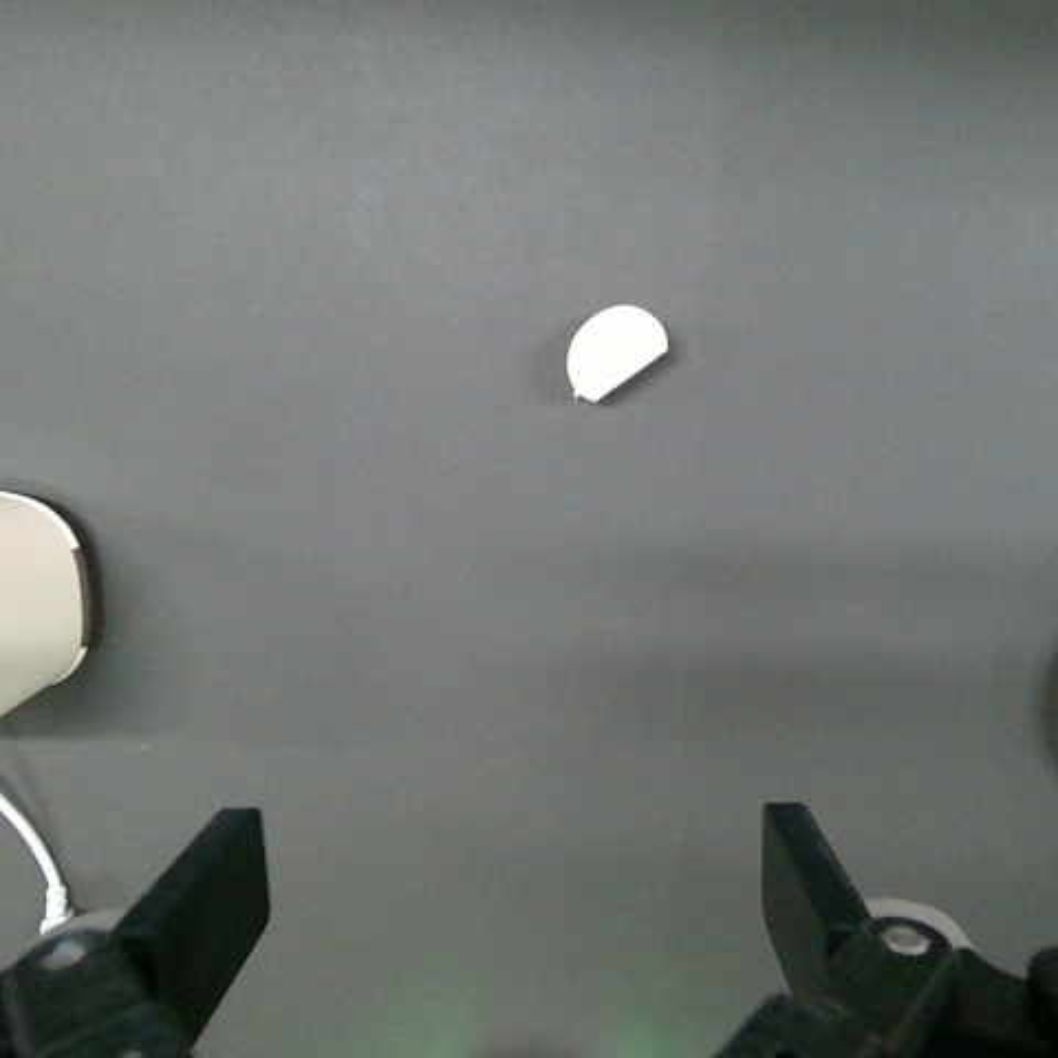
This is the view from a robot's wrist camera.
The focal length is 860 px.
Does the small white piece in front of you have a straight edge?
Yes, on one side.
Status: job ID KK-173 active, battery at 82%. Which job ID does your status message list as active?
KK-173
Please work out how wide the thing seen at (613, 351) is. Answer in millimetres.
45
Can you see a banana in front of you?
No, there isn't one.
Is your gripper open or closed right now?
Your gripper is open.
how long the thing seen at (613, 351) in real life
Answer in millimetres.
64
